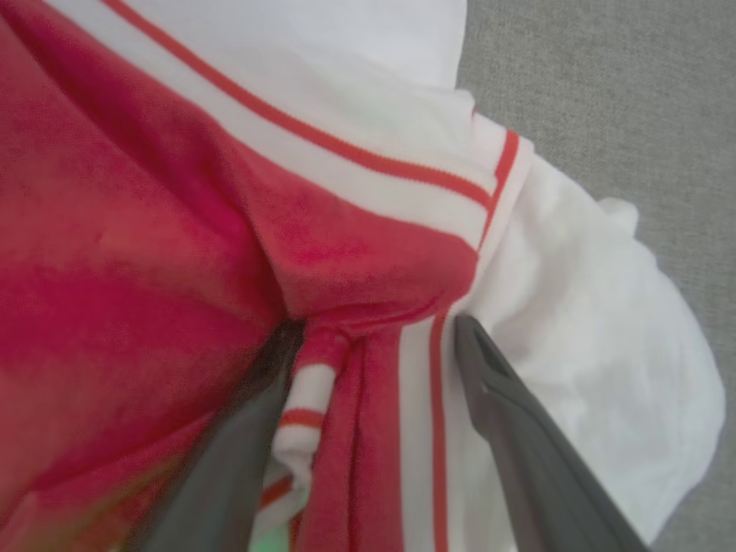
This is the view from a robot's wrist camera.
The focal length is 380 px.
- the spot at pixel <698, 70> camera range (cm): 13.5
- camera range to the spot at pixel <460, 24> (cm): 12.7
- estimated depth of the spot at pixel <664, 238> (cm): 12.2
